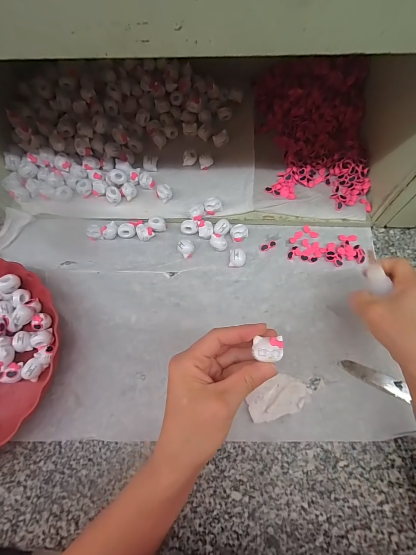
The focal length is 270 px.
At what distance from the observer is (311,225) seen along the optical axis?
405 millimetres

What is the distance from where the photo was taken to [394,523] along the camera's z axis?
27.7cm

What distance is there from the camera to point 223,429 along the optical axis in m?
0.199

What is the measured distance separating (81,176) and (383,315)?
1.444ft

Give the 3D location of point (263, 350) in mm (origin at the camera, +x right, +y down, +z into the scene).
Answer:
(46, 60, 227)

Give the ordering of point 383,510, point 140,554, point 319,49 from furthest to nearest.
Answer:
point 383,510 → point 140,554 → point 319,49

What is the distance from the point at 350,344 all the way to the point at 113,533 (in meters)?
0.310

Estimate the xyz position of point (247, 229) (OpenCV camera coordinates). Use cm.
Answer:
(5.9, -7.1, 40.2)

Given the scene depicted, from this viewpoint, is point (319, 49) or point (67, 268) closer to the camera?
point (319, 49)

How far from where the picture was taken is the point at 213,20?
185 mm

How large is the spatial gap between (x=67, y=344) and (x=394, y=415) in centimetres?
40.6

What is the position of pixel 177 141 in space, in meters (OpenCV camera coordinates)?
(-0.052, -0.231, 0.463)

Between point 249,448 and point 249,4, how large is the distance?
392mm

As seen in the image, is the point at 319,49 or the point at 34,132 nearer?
the point at 319,49

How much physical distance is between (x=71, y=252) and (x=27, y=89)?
282mm

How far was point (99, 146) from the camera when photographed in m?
0.425

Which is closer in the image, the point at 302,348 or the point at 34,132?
the point at 302,348

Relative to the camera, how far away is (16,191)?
405 mm

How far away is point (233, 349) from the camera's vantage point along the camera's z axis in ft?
0.822

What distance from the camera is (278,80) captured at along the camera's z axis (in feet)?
1.530

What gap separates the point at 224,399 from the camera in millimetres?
203

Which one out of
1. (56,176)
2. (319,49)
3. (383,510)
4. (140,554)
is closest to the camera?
(319,49)

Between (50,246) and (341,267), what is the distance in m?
0.429
